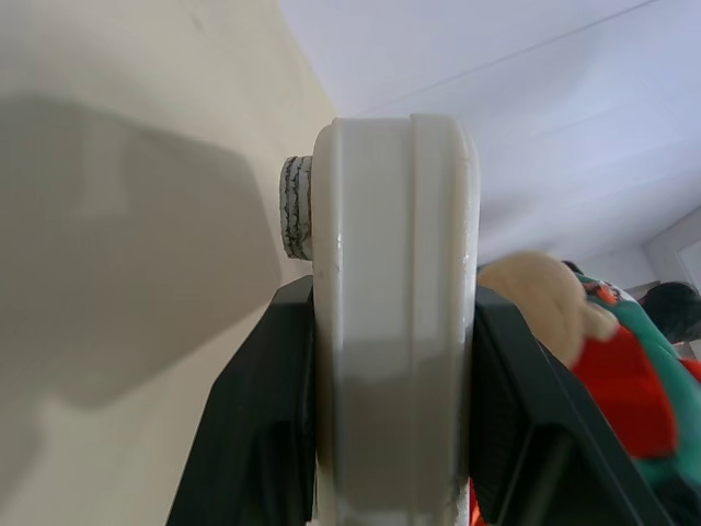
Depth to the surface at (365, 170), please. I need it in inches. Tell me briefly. The depth of the surface at (365, 170) is 3 inches.
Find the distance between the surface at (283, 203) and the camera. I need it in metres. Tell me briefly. The surface at (283, 203) has a depth from the camera of 0.08 metres.
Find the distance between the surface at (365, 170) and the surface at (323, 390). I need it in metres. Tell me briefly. Measured point to point, the surface at (365, 170) and the surface at (323, 390) are 0.04 metres apart.
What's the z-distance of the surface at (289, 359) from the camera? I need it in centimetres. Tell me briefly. The surface at (289, 359) has a depth from the camera of 6 centimetres.
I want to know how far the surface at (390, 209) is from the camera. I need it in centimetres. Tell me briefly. Along the camera's viewing axis, the surface at (390, 209) is 7 centimetres out.
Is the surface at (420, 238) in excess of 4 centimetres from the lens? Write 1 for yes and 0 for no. 1
